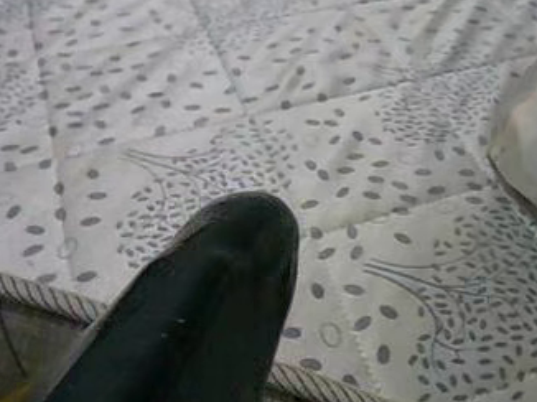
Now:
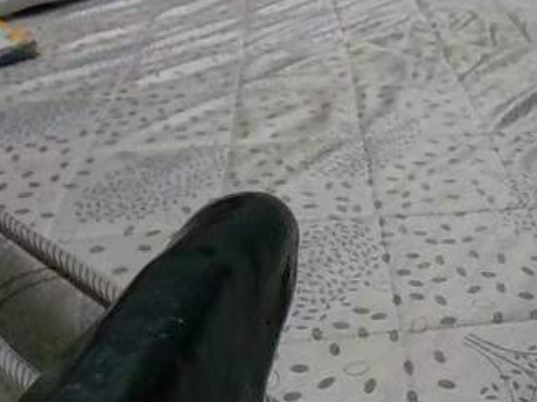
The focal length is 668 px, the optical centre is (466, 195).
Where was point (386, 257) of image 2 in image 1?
[43, 95]
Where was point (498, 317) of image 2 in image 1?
[160, 130]
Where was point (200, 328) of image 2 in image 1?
on the gripper
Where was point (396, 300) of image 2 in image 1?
[51, 132]
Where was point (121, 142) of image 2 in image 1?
out of view
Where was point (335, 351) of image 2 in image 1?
out of view
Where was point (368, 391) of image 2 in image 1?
[9, 216]
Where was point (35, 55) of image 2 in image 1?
out of view
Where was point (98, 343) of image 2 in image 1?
on the gripper
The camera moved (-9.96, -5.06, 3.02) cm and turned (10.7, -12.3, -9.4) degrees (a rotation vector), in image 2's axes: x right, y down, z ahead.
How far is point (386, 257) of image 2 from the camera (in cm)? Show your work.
In image 1: (43, 95)
Lens distortion: small
With the camera's turn undone = (43, 95) rotated by (-10.7, 12.3, 9.4) degrees = (236, 175)
Disparity in x = 236 - 386 = -150 px
Pixels from centre = 236 - 466 = -230 px
Depth = (focal length * move right - pixels from centre * move ahead) / disparity = (668 * (-9.96) - (-230) * 3.02) / (-150) = (-6653.28 - (-694.6)) / (-150) = -5958.68 / (-150) = 39.7 cm
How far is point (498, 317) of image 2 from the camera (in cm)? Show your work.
In image 1: (160, 130)
Lens distortion: small
With the camera's turn undone = (160, 130) rotated by (-10.7, 12.3, 9.4) degrees = (325, 221)
Disparity in x = 325 - 498 = -173 px
Pixels from centre = 325 - 466 = -141 px
Depth = (focal length * move right - pixels from centre * move ahead) / disparity = (668 * (-9.96) - (-141) * 3.02) / (-173) = (-6653.28 - (-425.82)) / (-173) = -6227.46 / (-173) = 36.0 cm
